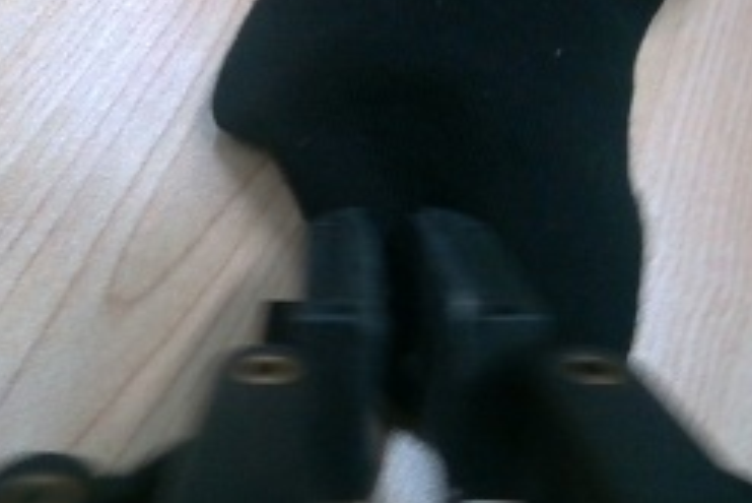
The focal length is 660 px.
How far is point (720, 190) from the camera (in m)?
0.138
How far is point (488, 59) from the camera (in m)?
0.120
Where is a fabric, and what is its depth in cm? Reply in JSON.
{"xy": [424, 83], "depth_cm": 11.4}
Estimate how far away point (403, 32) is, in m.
0.119
